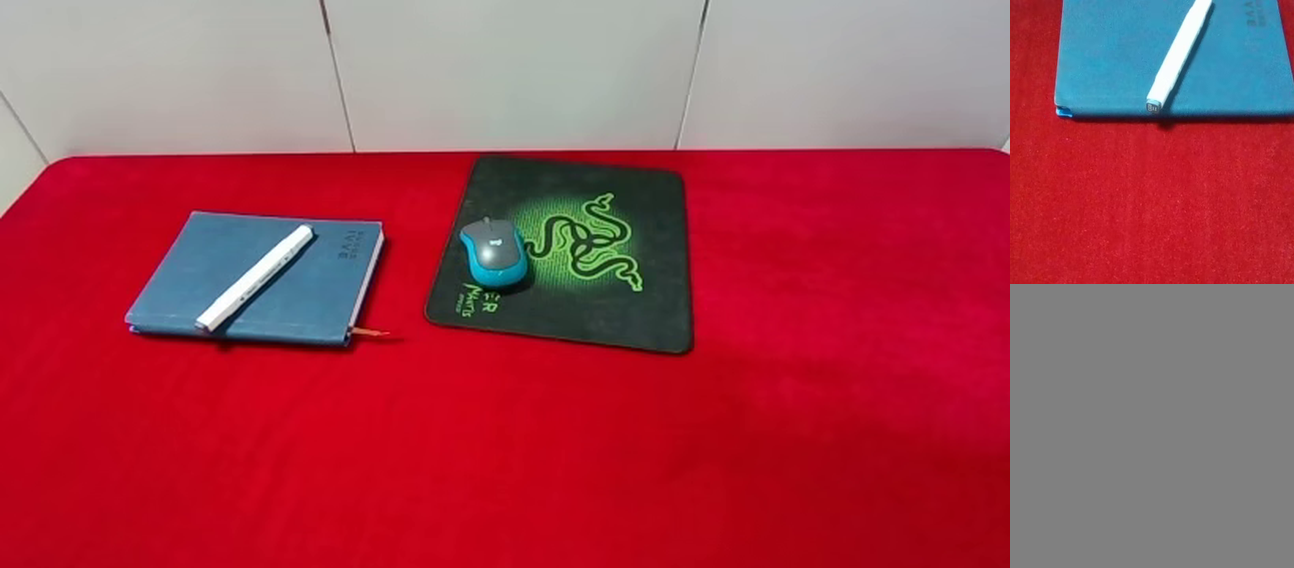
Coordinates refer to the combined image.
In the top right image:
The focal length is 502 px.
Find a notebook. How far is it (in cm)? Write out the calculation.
Location: (1112, 57)
Endpoints: (1058, 59), (1288, 59)
Size in the image = 1288 - 1058 = 230 px
Physical size ≈ 21.0 cm
Depth = focal length * physical size / size in the image = 502 * 21.0 / 230 = 45.8 cm
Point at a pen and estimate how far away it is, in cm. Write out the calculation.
Location: (1179, 51)
Endpoints: (1168, 49), (1186, 58)
Size in the image = sqrt((1186 - 1168)^2 + (58 - 49)^2) = 20 px
Physical size ≈ 1.8 cm
Depth = focal length * physical size / size in the image = 502 * 1.8 / 20 = 45.2 cm
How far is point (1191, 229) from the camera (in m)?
0.39
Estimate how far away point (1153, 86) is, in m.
0.43
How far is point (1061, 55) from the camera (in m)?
0.46
